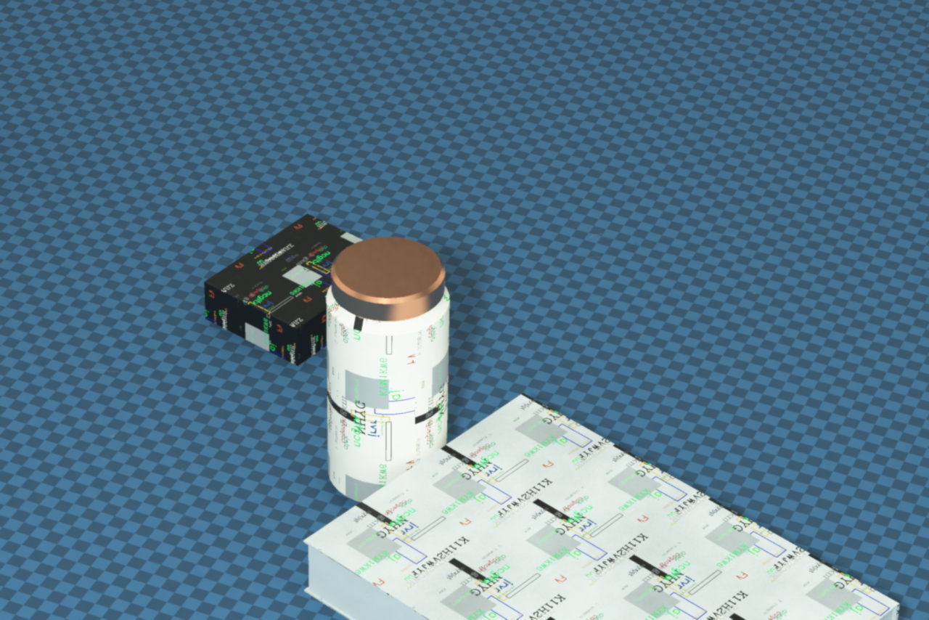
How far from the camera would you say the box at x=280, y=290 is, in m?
1.78
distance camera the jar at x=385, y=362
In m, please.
1.61
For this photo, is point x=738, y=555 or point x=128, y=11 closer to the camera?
point x=738, y=555
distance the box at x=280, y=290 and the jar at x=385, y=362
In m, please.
0.19
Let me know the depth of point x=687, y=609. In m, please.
1.56
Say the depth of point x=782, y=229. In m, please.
1.89
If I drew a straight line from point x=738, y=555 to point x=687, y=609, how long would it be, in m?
0.05
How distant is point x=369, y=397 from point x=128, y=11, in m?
0.55
